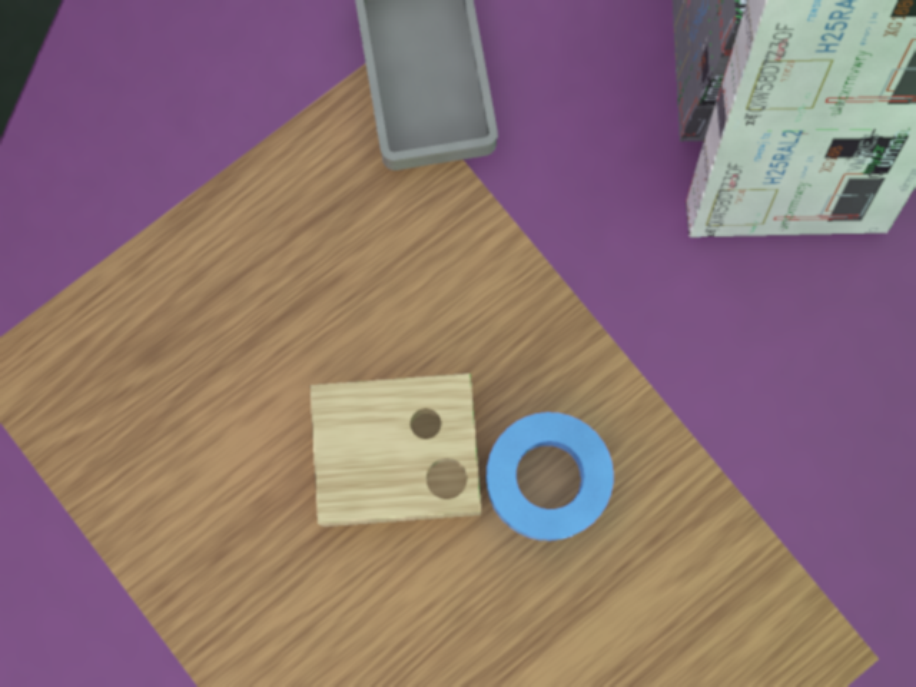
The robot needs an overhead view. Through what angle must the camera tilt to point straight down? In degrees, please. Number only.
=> 10
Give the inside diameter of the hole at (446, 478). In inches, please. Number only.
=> 0.7
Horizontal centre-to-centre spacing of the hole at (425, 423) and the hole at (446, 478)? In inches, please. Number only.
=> 1.1
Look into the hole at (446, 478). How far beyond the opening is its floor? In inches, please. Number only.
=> 0.6
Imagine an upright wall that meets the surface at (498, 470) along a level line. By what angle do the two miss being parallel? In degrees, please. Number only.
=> 90
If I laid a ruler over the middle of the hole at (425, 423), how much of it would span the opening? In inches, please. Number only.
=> 0.6
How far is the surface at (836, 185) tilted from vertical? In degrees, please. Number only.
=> 12
